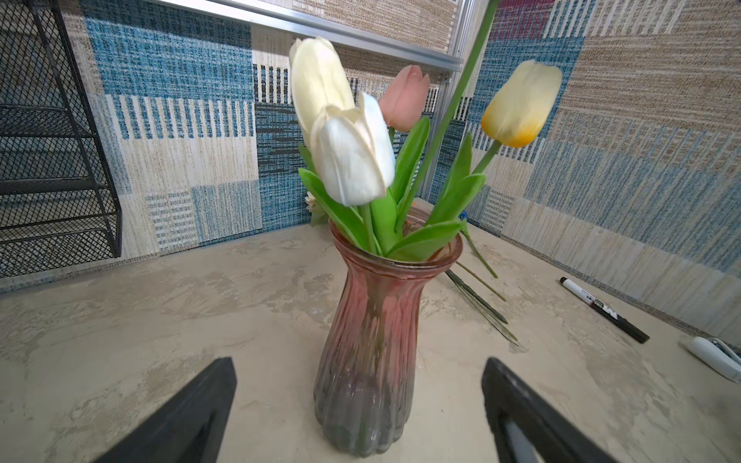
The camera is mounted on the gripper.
Query: left or right of the gripper, the pink tulip @ <405, 97>?
Result: Right.
Query: left or right of the gripper, the yellow tulip @ <515, 114>?
Result: Right.
Query: gripper pushed 7 centimeters where it points... still short of the pink tulip @ <405, 97>? True or false?
Result: True.
Query: What's the vertical misalignment between the gripper heading and the yellow tulip @ <515, 114>, seen in the wrist cam?
Result: Up by 7.4 centimeters.
Query: Tell me the along-axis distance from the gripper's tips to the yellow tulip @ <515, 114>.
Result: Approximately 9.4 centimeters.
Query: Up or down, and how much, to bring the fingers in line with the pink tulip @ <405, 97> in the wrist camera picture?
Result: Up by 8.0 centimeters.
